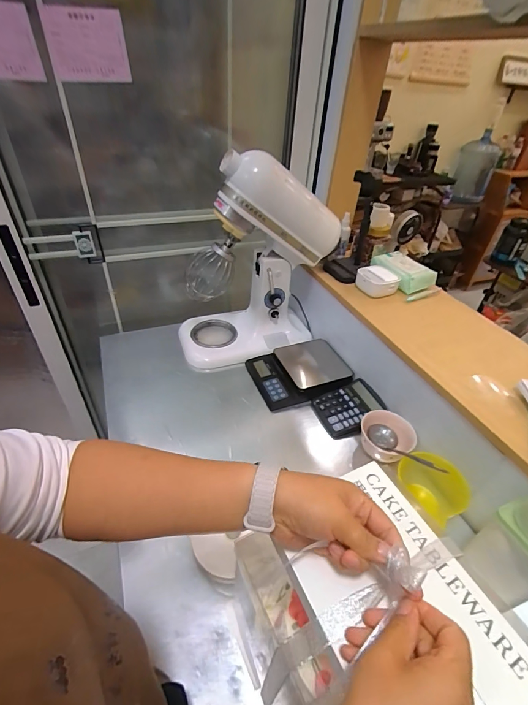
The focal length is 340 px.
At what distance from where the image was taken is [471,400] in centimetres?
61.8

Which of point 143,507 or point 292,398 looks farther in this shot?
point 292,398

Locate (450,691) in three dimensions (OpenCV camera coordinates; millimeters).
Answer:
(113, 204, 206)

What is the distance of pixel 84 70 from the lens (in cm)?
77.6

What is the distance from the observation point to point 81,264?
1492mm

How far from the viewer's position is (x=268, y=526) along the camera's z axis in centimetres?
29.6

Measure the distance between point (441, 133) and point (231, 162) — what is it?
7.355ft

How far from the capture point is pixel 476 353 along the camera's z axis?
2.388 feet

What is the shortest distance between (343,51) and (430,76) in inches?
68.95

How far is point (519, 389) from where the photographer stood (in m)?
0.624

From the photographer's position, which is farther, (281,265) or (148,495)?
(281,265)

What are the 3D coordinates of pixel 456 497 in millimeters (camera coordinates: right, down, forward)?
(357, 268, 631)

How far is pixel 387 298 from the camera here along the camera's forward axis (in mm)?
868

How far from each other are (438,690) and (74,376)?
119.8cm

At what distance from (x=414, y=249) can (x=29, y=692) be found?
2.905 m

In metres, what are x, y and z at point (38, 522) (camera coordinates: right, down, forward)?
(-0.199, 0.150, 0.301)

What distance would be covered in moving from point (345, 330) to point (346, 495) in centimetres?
74.9

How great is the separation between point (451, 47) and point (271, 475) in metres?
2.706

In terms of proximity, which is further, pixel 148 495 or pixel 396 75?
pixel 396 75

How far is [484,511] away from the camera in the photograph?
0.572 metres

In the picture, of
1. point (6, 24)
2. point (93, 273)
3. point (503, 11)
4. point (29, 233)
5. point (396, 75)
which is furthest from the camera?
point (396, 75)

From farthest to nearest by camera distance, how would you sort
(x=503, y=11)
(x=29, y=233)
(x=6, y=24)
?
1. (x=29, y=233)
2. (x=6, y=24)
3. (x=503, y=11)

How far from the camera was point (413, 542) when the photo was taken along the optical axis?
347mm
